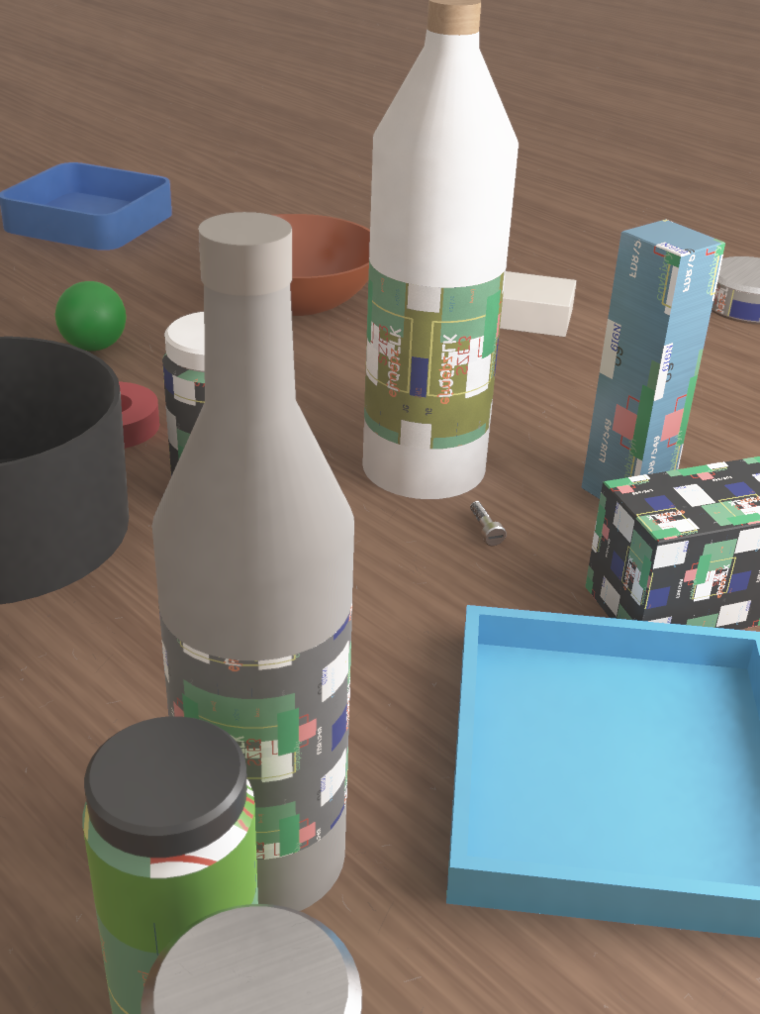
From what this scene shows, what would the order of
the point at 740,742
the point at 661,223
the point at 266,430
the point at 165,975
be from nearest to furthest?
the point at 165,975 < the point at 266,430 < the point at 740,742 < the point at 661,223

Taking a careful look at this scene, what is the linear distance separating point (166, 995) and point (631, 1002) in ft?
0.744

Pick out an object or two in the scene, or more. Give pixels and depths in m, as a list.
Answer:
- box [651, 351]: 0.722 m
- bottle [261, 567]: 0.407 m

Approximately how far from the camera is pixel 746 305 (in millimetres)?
1047

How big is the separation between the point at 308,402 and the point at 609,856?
467 millimetres

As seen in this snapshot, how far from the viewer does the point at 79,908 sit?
0.512 meters

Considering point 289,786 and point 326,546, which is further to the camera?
point 289,786

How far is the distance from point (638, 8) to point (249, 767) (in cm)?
222.8

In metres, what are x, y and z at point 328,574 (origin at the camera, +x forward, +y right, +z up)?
(0.422, -0.019, -0.025)

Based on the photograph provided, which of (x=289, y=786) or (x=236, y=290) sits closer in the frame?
(x=236, y=290)

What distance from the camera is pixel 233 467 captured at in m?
0.400

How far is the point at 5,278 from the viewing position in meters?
1.085

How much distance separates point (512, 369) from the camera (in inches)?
37.99

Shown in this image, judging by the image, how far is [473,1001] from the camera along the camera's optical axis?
1.578ft

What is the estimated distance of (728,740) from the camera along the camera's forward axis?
60.9 cm

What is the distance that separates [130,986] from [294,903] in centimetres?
9.9

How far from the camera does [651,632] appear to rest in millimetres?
649

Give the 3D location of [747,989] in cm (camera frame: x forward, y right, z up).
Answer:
(49.0, 15.5, -20.4)
